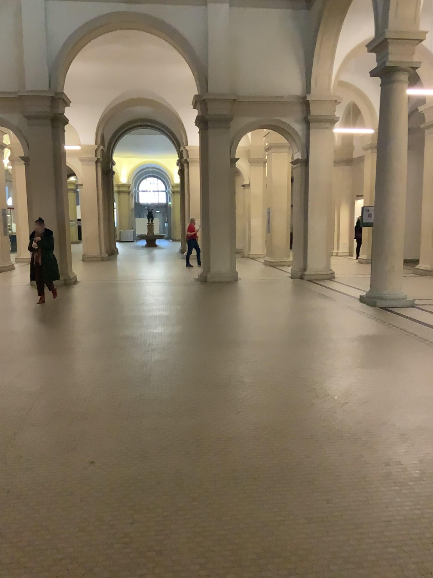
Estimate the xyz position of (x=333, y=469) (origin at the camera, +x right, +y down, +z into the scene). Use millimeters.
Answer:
(743, 1174, 3010)

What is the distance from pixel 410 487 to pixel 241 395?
175cm

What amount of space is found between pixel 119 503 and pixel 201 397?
1.64 m

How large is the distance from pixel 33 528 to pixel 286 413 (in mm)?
2084

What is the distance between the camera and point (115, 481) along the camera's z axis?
2.89 metres

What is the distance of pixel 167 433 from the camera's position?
3.52 meters

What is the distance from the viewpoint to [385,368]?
4930 mm

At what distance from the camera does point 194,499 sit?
8.86 feet

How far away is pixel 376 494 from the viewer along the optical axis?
9.00ft

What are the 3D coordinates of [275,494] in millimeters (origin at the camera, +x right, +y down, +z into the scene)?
(341, 1211, 2742)

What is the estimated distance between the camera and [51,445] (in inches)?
132

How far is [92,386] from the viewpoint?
4.51 metres

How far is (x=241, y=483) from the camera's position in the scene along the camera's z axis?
286 cm

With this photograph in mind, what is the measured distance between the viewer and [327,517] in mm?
2533

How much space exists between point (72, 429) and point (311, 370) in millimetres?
2441

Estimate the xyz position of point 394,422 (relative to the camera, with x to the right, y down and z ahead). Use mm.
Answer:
(1383, 1077, 3699)
